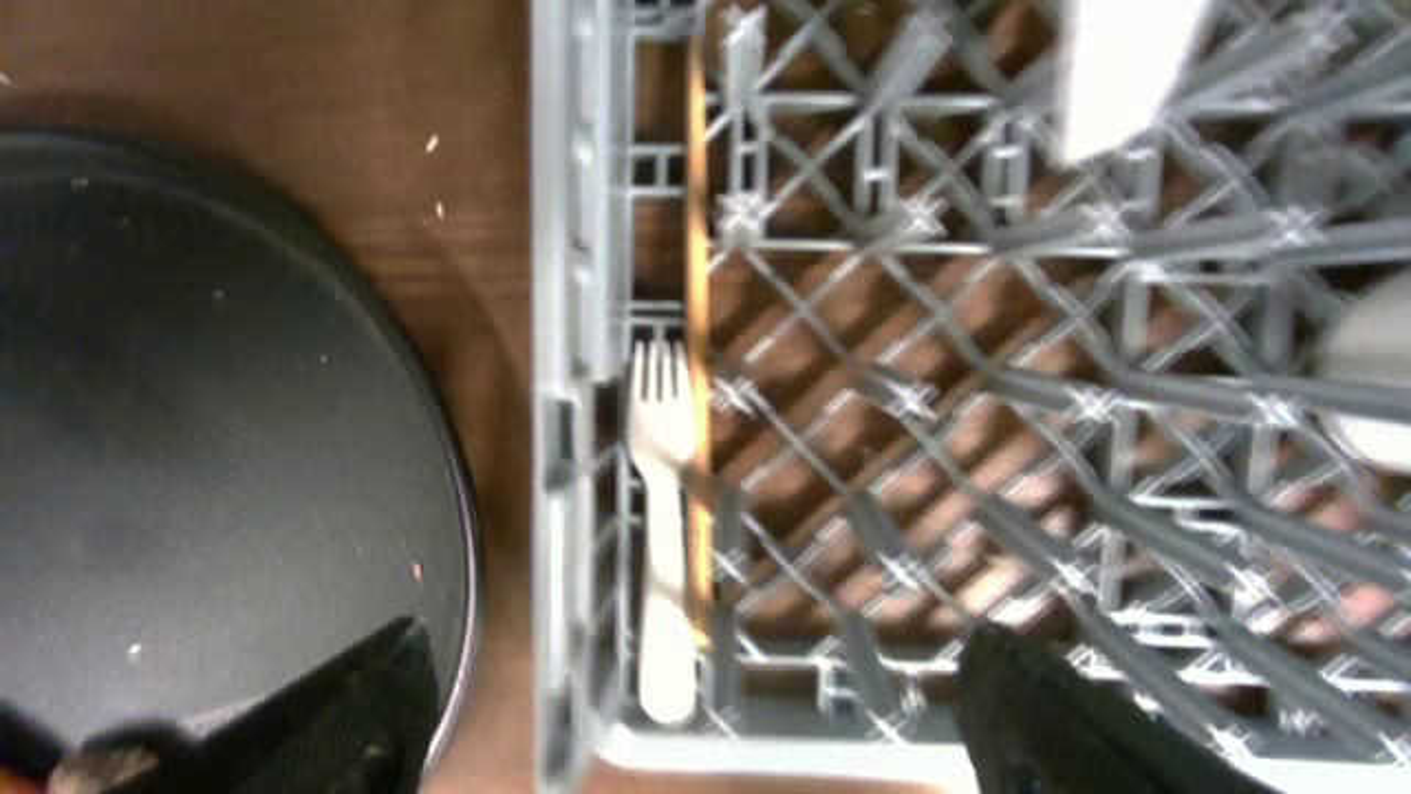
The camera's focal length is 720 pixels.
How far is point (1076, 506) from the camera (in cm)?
30.7
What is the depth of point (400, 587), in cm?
32.7
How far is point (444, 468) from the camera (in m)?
0.319
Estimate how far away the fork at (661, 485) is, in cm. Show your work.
True size ≈ 16.2 cm
Opposite edges: (661, 342), (661, 722)
Size in the image = 722 - 342 = 380 px
Distance from the camera = focal length × true size / size in the image = 720 × 16.2 / 380 = 30.7 cm
